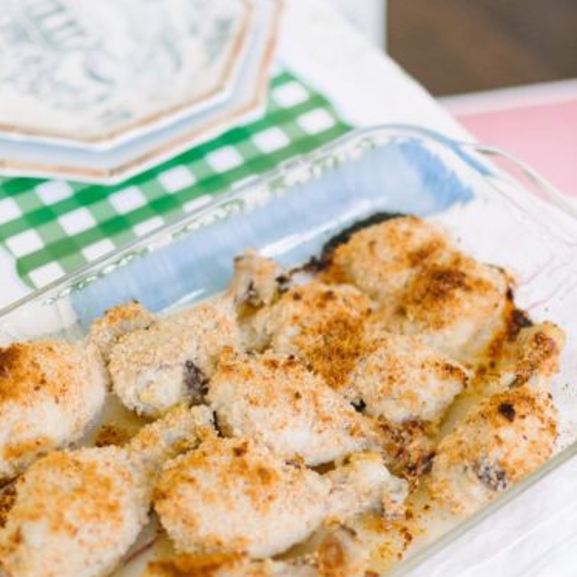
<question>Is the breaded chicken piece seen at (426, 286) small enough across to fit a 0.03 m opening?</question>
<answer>no</answer>
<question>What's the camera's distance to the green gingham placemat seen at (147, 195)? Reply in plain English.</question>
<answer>Around 1.032 m.</answer>
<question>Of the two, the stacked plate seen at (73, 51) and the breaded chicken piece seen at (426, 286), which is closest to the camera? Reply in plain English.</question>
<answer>Should be the breaded chicken piece.</answer>
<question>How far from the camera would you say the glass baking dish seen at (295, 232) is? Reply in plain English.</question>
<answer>Estimated at 1.007 m.</answer>
